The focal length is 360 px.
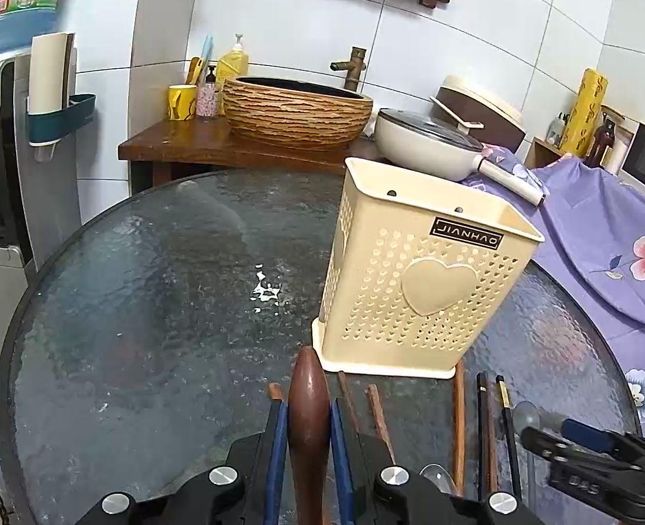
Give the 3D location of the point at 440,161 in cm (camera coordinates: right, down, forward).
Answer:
(27.5, -24.3, 77.8)

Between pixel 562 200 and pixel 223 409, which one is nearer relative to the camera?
pixel 223 409

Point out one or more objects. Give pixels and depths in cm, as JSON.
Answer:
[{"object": "metal spoon", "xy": [309, 443], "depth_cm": 10.3}]

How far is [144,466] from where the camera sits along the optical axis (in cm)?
17.9

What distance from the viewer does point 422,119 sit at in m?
0.870

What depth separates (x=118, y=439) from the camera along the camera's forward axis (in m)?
0.189

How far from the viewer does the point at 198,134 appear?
0.824m

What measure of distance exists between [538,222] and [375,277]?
731 mm

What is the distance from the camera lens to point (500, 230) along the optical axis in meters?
0.212

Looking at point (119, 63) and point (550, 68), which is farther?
point (550, 68)

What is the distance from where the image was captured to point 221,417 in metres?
0.226

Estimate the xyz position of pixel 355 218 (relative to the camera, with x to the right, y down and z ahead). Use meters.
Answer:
(0.020, -0.026, 0.212)

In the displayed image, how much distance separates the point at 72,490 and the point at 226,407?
0.425ft

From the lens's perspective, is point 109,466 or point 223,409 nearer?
point 109,466

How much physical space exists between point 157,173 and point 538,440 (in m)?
0.861

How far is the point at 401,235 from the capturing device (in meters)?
0.213

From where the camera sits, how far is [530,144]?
3.888 feet

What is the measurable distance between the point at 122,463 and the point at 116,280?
20.3 cm
